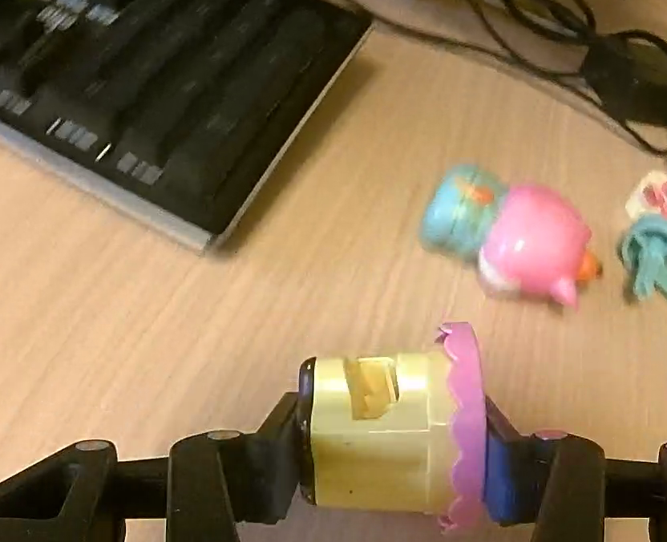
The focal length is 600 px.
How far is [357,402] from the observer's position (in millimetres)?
123

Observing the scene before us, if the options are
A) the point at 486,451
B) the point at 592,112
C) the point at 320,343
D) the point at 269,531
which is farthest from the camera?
the point at 592,112

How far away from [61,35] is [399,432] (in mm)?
193

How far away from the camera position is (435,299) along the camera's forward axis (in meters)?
0.23

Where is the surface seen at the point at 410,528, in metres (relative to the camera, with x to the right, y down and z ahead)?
(0.022, 0.077, 0.168)

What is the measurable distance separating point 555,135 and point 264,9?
0.18 metres

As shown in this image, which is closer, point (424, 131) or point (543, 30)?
point (424, 131)

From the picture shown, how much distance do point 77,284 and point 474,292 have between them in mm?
149

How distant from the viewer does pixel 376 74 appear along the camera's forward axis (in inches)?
12.11

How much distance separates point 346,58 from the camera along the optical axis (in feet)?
0.80

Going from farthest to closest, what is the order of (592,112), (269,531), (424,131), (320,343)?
1. (592,112)
2. (424,131)
3. (320,343)
4. (269,531)

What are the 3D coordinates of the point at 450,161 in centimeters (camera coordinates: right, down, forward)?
(5.5, -5.2, 28.2)

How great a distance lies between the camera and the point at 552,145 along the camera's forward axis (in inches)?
12.30

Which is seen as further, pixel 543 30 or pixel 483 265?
pixel 543 30

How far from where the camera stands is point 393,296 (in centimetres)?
22.4

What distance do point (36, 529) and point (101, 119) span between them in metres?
0.15

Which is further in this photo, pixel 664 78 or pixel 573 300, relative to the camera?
pixel 664 78

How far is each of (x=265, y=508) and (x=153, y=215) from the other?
0.12m

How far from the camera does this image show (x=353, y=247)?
233 mm

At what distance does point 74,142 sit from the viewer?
195mm

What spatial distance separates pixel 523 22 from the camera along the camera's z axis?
384 millimetres

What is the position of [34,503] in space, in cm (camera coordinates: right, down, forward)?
(-4.6, 3.5, 7.9)

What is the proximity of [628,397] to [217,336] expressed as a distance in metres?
0.17
